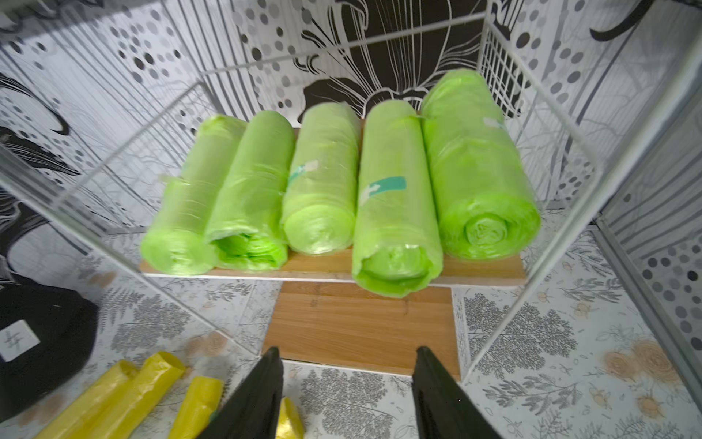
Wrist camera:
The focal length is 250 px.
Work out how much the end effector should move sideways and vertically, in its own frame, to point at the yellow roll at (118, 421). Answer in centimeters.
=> You'd move 31.5 centimeters left and 29.2 centimeters down.
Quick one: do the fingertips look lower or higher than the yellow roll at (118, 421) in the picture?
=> The fingertips are higher in the picture.
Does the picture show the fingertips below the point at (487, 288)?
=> Yes.
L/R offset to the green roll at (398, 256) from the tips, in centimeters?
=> It comes to 2.6 centimeters right.
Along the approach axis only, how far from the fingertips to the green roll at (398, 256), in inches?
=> 1.7 inches in the pointing direction.
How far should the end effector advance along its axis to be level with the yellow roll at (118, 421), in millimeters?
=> Close to 120 millimeters.
